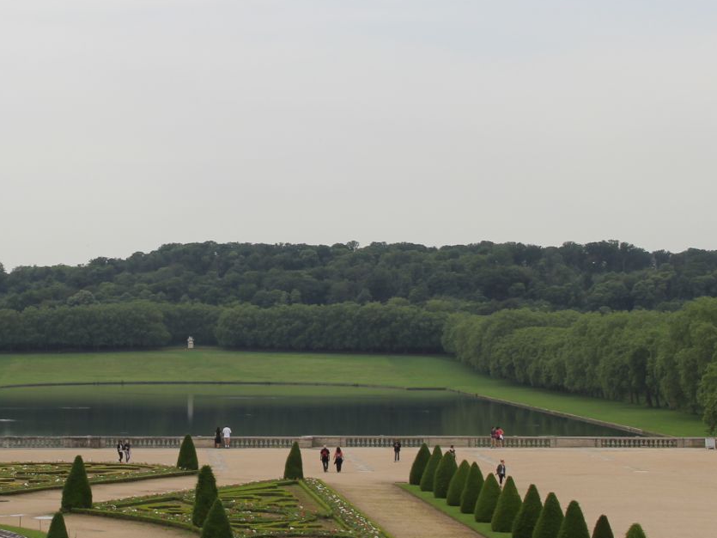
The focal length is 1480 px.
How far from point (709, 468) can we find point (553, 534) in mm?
25423

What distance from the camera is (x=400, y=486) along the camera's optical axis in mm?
49348

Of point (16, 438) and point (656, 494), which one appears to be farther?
point (16, 438)

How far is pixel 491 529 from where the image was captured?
37945mm

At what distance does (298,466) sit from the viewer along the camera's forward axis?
4847 cm

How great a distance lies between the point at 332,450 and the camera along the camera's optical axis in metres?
59.5

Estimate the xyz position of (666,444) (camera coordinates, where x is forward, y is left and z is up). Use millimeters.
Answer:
(71408, -14467, -8268)

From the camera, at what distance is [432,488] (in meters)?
47.1

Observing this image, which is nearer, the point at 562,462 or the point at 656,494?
the point at 656,494

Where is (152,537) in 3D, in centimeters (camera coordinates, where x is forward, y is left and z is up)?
(3616, 506, -658)

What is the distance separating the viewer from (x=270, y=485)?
46411mm

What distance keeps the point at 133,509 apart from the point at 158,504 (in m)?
1.31

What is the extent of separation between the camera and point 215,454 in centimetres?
5968

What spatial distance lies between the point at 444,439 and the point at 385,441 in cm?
384

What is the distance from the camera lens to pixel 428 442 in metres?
73.3

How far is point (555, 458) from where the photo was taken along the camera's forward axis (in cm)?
6142

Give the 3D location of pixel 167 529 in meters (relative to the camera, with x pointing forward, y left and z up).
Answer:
(37.62, 4.89, -6.64)

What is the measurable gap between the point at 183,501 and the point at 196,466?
10.3 meters

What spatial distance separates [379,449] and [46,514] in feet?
86.6

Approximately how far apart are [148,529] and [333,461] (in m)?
20.4
